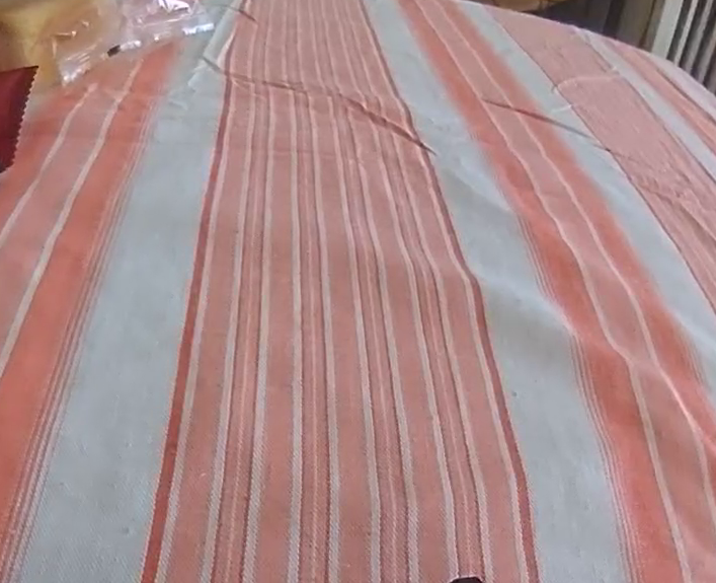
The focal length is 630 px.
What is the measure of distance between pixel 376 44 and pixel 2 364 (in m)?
0.289

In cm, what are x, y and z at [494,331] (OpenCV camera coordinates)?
(4.0, 1.0, 17.8)

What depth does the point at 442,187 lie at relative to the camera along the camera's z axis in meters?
0.233

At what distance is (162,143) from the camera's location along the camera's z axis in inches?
8.93

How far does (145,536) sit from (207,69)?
0.238 meters

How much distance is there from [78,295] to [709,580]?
18.5 centimetres

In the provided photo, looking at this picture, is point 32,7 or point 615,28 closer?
point 32,7

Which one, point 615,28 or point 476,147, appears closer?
point 476,147

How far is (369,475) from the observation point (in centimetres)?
13.3

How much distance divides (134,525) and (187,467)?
18 millimetres

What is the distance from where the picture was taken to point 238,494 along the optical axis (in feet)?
0.408

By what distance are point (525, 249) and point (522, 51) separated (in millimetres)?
251

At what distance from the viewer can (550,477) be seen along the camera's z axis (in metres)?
0.143

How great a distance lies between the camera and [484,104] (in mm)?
306

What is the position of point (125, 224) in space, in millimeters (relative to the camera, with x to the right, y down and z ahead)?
(-72, -23, 186)

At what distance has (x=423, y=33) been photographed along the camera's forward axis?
38.5 centimetres

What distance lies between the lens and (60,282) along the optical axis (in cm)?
16.2

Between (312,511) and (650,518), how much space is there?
8.8cm

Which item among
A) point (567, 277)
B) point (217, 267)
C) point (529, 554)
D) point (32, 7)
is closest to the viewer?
point (529, 554)

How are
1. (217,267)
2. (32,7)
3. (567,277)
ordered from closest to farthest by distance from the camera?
(217,267)
(567,277)
(32,7)

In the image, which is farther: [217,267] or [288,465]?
[217,267]

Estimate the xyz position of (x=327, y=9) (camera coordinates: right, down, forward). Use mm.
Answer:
(-10, -191, 394)

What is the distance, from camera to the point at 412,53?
1.141ft
